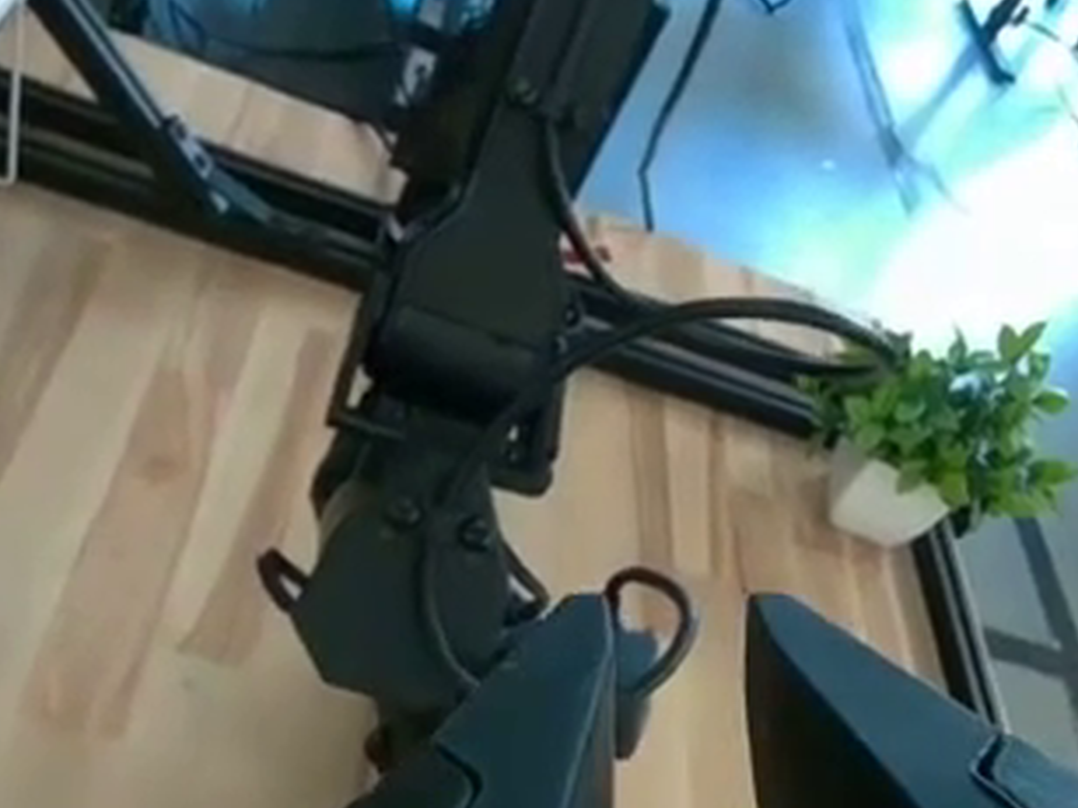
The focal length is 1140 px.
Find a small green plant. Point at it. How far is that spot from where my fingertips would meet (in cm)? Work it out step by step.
Where the fingertips would meet: pixel (706, 653), depth ~ 10.9 cm
Small green plant: pixel (939, 414), depth ~ 66.5 cm
Forward = object depth - fingertip depth = 66.5 - 10.9 = 55.6 cm
Right of the fingertips ~ 19.0 cm
Down from the fingertips ~ -4.5 cm
Distance = sqrt(forward**2 + right**2 + down**2) = sqrt(55.6**2 + 19.0**2 + (-4.5)**2) = 58.9 cm
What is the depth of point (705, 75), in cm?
325.2
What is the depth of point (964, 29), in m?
4.59
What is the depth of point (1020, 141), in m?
3.98
